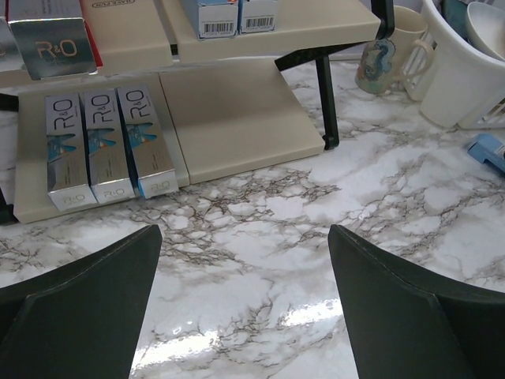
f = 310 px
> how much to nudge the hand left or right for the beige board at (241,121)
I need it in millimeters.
From here, 16 millimeters left.
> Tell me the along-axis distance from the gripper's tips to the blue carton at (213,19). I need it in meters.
Around 0.215 meters to go.
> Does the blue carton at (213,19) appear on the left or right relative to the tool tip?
Left for the blue carton at (213,19).
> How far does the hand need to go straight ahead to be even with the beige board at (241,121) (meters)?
The beige board at (241,121) is 0.349 meters ahead.
